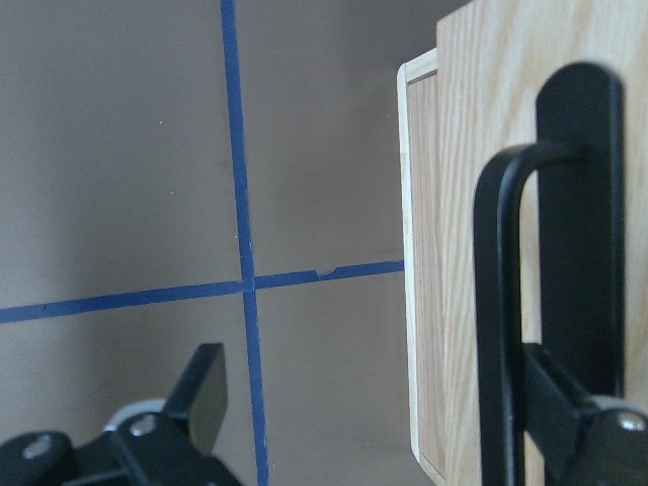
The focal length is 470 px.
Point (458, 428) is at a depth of twenty-five centimetres.
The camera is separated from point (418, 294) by thirty-eight centimetres.
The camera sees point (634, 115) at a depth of fourteen centimetres.
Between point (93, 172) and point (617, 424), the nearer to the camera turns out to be point (617, 424).
